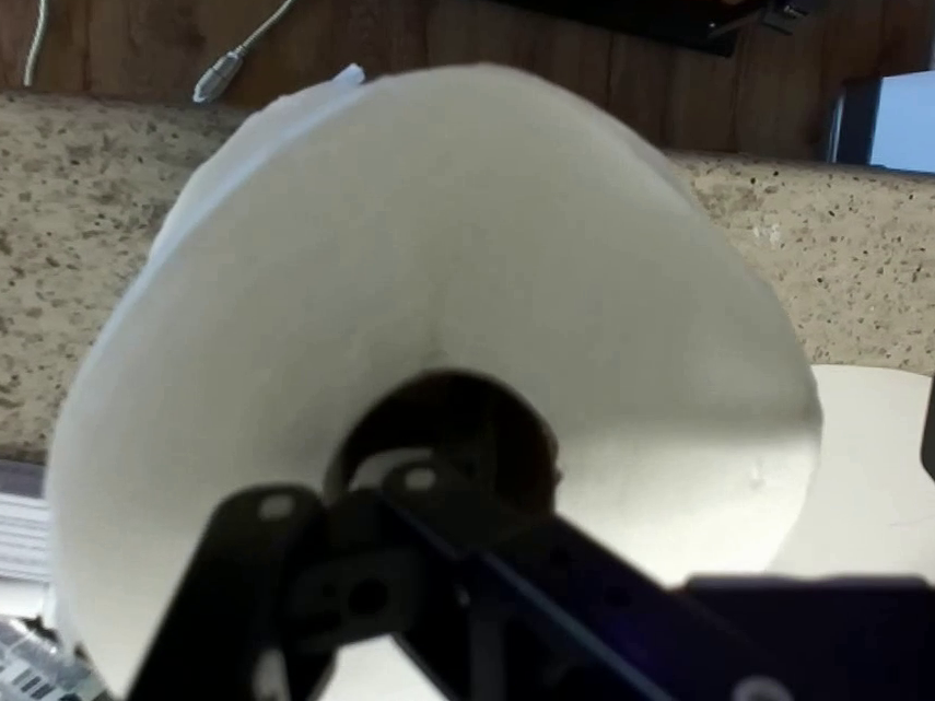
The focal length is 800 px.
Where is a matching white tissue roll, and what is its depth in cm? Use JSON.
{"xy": [431, 223], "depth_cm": 12.6}
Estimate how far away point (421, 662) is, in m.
0.11
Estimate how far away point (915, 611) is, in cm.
9.1
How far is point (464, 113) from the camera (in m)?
0.12
